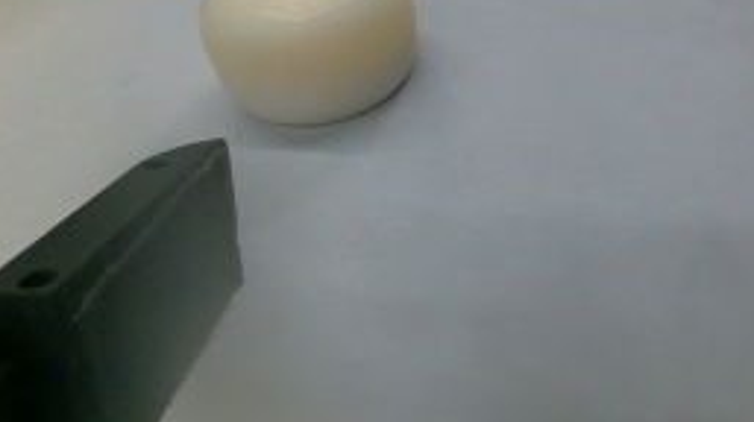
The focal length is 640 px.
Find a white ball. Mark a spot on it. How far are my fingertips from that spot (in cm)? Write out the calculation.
Where the fingertips would meet: pixel (518, 159), depth: about 11.2 cm
White ball: pixel (306, 13), depth: about 18.3 cm
Ahead = object depth - fingertip depth = 18.3 - 11.2 = 7.1 cm
Right of the fingertips: about -5.5 cm
Down from the fingertips: about -3.8 cm
Straight-line distance = sqrt(ahead^2 + right^2 + down^2) = sqrt(7.1^2 + (-5.5)^2 + (-3.8)^2) = 9.8 cm
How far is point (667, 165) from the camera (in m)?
0.174
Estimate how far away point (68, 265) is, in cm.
6.2
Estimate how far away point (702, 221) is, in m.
0.159
